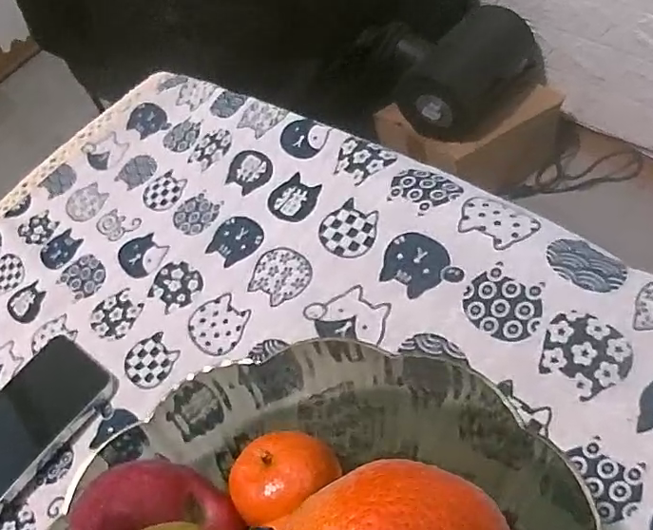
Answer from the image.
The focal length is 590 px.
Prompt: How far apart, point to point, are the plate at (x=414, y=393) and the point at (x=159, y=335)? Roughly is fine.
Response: About 17cm.

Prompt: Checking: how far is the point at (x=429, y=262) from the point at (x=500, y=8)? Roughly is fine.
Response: About 68cm.

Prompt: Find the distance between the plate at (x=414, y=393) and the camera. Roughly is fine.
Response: About 26cm.

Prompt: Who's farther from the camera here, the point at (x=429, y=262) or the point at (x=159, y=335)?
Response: The point at (x=159, y=335).

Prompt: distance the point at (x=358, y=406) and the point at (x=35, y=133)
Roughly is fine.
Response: About 175cm.

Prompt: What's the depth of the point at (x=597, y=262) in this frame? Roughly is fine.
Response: About 26cm.

